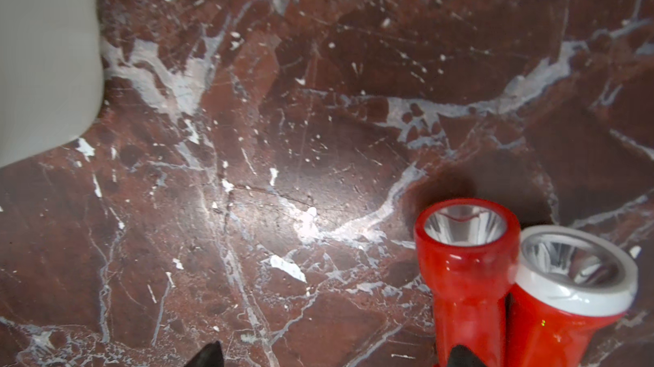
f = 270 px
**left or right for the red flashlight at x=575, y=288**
right

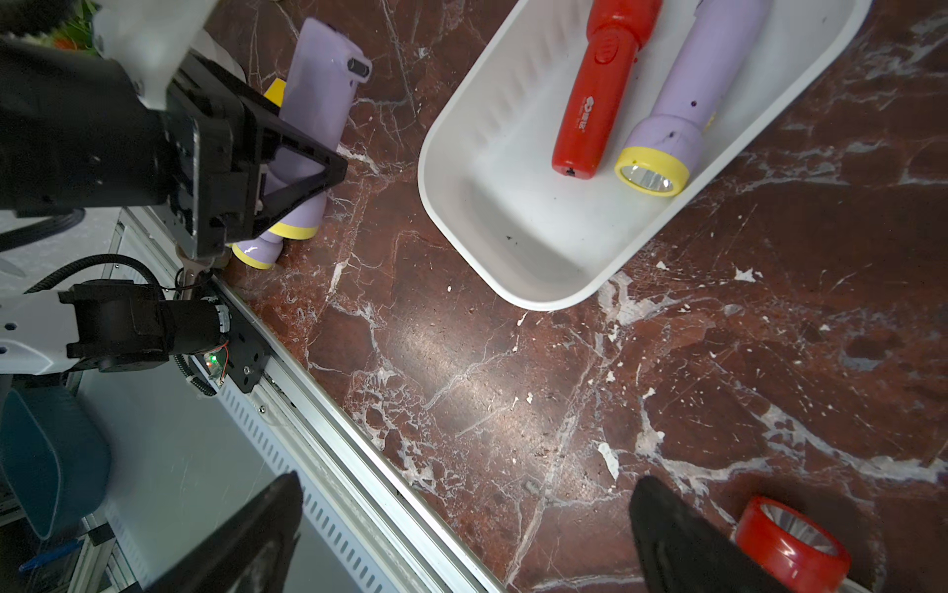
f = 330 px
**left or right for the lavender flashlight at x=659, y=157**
right

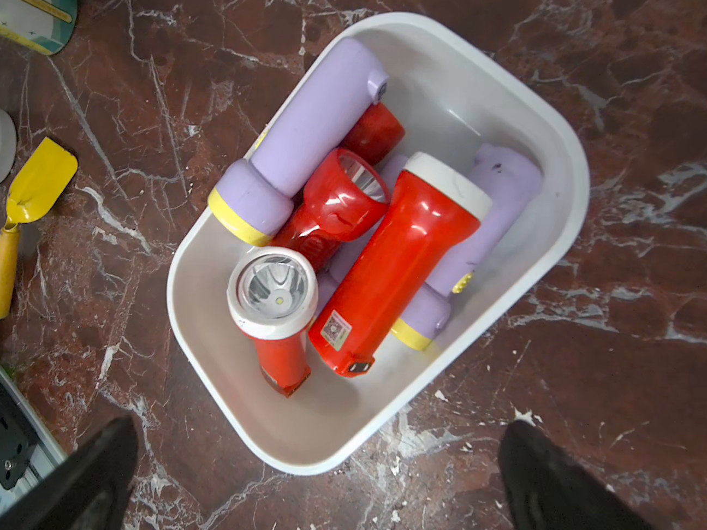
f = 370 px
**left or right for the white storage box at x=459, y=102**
right

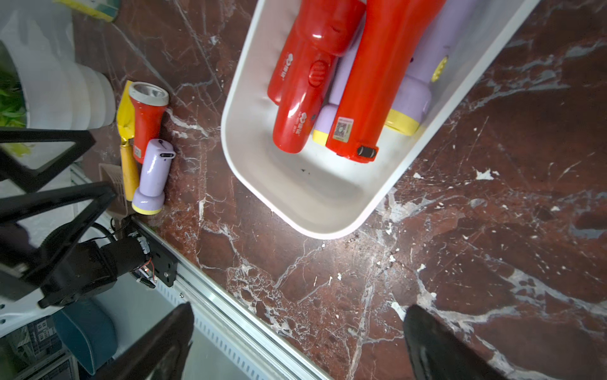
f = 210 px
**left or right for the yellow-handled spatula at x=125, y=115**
left

